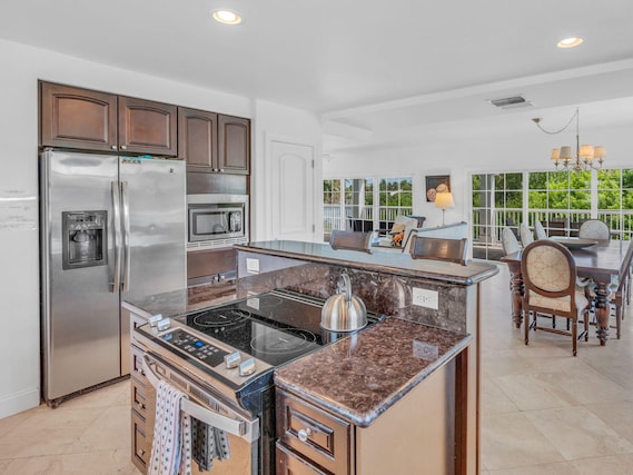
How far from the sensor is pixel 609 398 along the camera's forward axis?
2.70 m

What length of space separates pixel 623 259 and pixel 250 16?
4.09 metres

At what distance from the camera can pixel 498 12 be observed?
2212mm

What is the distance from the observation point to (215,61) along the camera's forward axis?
3.03 m

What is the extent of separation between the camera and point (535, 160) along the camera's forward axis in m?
7.13

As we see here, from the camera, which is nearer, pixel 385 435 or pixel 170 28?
pixel 385 435

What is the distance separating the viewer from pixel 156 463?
1412mm

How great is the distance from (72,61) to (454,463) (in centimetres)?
346

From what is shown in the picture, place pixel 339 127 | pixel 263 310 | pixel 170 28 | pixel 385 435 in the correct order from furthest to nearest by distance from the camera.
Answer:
pixel 339 127 → pixel 170 28 → pixel 263 310 → pixel 385 435

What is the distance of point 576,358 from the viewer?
3.38 meters

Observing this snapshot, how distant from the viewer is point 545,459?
2099 millimetres

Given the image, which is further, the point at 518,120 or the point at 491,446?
the point at 518,120

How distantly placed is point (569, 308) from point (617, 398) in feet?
2.99

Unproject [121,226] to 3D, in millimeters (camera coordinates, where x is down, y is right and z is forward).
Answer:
(-83, -1448, 2994)

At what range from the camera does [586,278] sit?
3.65m

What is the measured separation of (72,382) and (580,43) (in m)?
4.24

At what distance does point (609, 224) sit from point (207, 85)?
7.01 metres

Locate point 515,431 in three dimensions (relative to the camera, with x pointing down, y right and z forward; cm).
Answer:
(118, 122, 237)

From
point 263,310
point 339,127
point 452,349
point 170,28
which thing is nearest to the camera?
point 452,349

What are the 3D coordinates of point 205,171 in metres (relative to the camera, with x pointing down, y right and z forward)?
(-0.60, -1.02, 3.67)

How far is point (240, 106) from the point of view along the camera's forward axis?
13.0ft

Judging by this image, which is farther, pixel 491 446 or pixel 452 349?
pixel 491 446

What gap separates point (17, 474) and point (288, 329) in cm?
178
